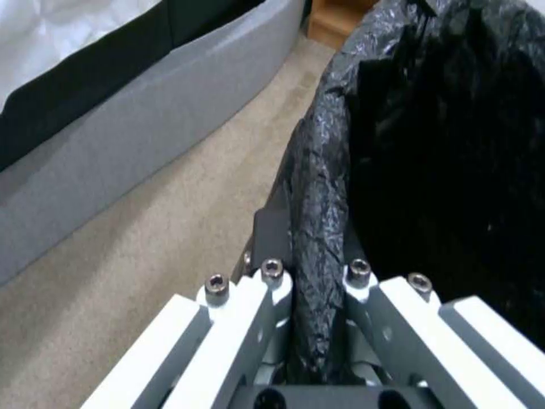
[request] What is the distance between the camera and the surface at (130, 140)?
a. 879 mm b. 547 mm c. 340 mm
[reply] b
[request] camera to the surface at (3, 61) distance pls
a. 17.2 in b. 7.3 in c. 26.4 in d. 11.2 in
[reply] d
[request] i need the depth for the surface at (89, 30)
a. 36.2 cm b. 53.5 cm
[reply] a
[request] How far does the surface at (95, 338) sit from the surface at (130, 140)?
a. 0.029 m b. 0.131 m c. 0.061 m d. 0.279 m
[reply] d
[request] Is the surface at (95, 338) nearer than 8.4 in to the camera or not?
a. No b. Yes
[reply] a
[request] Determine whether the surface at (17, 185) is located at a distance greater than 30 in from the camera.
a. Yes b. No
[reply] b
